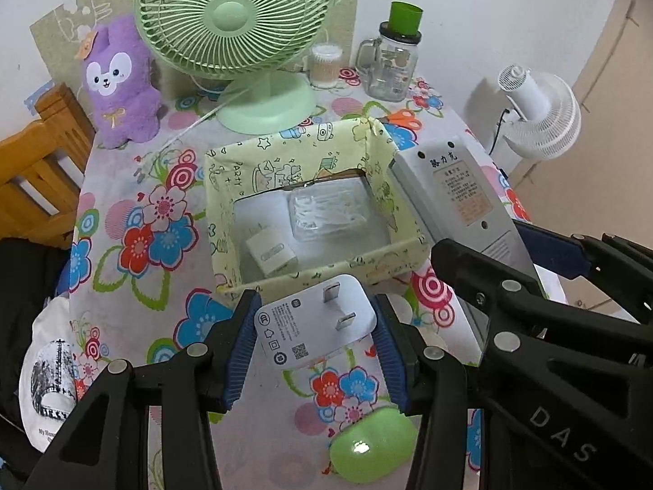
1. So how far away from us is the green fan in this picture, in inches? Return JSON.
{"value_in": 7.8}
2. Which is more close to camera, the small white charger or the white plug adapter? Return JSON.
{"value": "white plug adapter"}
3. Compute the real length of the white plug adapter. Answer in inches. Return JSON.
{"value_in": 1.8}
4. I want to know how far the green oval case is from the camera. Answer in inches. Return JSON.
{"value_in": 8.4}
